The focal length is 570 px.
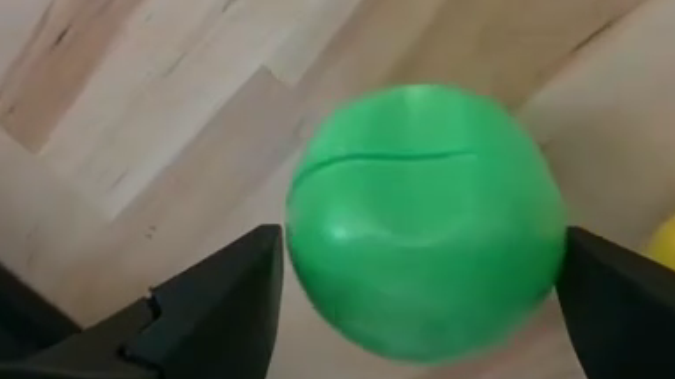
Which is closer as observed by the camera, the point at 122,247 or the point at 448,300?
the point at 448,300

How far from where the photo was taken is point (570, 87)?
4.45 inches

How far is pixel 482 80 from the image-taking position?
4.59 inches

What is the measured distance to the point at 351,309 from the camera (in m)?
0.09

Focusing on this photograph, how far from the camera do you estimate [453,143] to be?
93mm

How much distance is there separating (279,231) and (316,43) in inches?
1.67

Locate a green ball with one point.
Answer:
(423, 219)

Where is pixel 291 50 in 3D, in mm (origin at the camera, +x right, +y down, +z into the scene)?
(-10, -30, 124)

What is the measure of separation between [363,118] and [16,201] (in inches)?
4.59

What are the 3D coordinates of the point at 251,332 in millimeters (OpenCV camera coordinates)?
(-13, 21, 89)

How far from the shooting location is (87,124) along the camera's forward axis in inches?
5.77

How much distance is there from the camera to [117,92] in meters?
0.14

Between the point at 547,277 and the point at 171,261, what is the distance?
10.6 cm

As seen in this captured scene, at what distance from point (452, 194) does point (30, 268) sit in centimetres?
14.4

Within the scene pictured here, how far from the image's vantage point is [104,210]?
160 mm

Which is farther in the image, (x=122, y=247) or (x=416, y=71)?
(x=122, y=247)

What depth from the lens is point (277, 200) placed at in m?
0.14
